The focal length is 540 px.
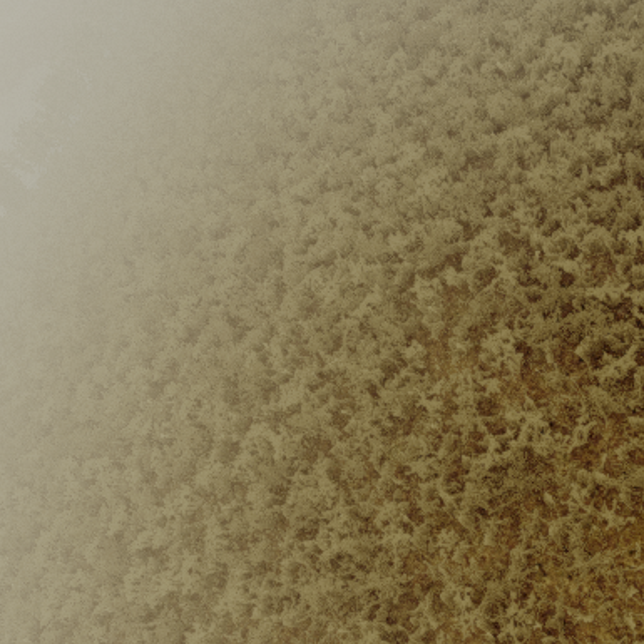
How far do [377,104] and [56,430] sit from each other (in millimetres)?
11112

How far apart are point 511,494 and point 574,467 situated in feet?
2.80

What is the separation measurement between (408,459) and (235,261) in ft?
22.5

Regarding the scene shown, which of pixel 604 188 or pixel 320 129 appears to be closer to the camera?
pixel 604 188

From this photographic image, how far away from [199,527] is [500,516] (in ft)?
17.6

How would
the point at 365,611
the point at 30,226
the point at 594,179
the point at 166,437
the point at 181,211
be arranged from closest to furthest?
the point at 365,611 < the point at 594,179 < the point at 166,437 < the point at 181,211 < the point at 30,226

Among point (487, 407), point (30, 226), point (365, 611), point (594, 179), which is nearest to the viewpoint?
point (365, 611)

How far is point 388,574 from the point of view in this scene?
23.3 feet

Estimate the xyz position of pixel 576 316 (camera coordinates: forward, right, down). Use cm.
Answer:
(688, 328, -7)

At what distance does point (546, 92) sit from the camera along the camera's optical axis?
30.4ft

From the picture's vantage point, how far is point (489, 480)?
6870mm

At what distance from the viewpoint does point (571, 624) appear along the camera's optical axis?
5912 mm

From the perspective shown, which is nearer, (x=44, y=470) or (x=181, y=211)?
(x=44, y=470)

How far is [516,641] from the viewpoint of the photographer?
5.68 m

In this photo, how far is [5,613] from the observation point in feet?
37.8

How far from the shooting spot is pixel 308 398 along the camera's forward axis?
9555 millimetres

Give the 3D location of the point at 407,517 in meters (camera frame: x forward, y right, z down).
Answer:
(7.26, 1.16, 2.65)

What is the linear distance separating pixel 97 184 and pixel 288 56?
28.0 ft

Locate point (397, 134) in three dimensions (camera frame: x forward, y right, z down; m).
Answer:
(11.00, 1.56, -3.86)

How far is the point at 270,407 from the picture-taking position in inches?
386

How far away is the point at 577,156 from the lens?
8403 millimetres

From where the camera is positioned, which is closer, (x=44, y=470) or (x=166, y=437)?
(x=166, y=437)

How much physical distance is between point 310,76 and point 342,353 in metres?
8.86
